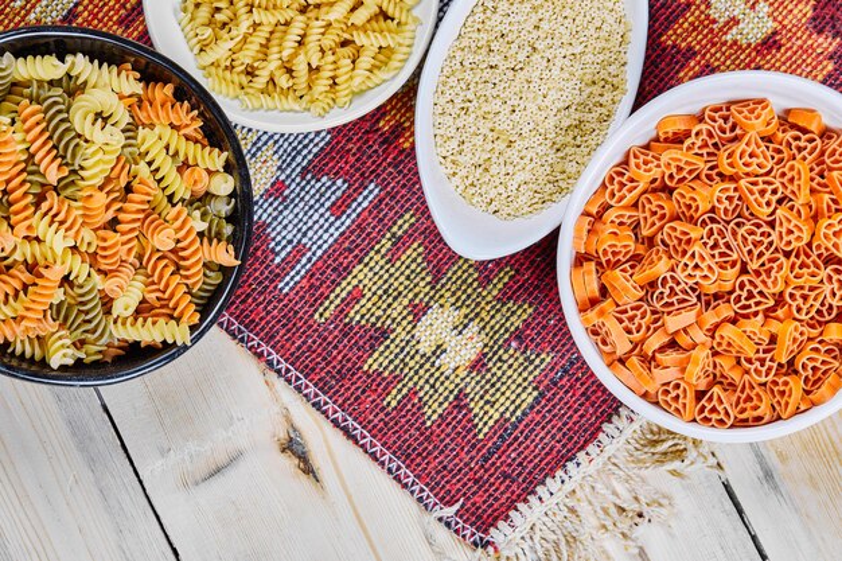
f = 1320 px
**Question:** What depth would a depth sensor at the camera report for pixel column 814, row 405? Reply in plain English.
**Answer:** From the lens, pixel column 814, row 405 is about 59.5 centimeters away.

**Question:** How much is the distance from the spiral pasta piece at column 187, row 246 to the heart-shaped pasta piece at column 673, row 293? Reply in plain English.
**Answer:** The distance separating the spiral pasta piece at column 187, row 246 and the heart-shaped pasta piece at column 673, row 293 is roughly 21.9 centimeters.

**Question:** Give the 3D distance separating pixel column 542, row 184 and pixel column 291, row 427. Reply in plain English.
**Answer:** Between pixel column 542, row 184 and pixel column 291, row 427, the distance is 17.4 centimeters.

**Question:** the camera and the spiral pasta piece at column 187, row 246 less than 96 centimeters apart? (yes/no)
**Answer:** yes

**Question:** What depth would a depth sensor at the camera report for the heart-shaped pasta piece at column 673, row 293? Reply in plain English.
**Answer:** The heart-shaped pasta piece at column 673, row 293 appears at a camera distance of 59.6 centimeters.

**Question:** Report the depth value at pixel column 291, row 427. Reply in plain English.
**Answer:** Looking through the camera, pixel column 291, row 427 is about 66.5 centimeters away.

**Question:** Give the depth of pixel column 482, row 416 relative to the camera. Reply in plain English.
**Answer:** The estimated depth of pixel column 482, row 416 from the camera is 66.4 centimeters.

